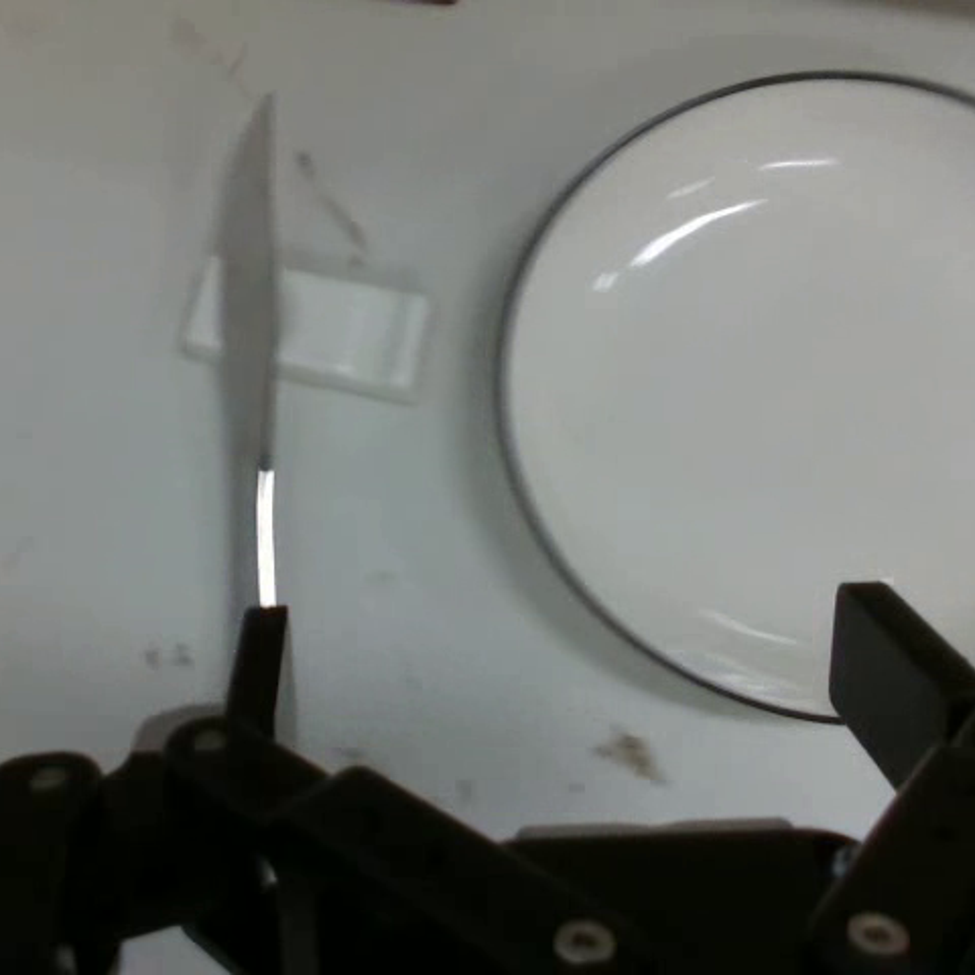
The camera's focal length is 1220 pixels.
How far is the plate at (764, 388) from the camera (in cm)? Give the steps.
Physical size ≈ 17.4 cm
Opposite edges: (751, 82), (751, 703)
Size in the image = 703 − 82 = 621 px
Distance = focal length × physical size / size in the image = 1220 × 17.4 / 621 = 34.2 cm
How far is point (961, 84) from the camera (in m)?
0.379
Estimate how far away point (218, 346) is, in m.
0.382
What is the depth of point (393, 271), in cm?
39.2
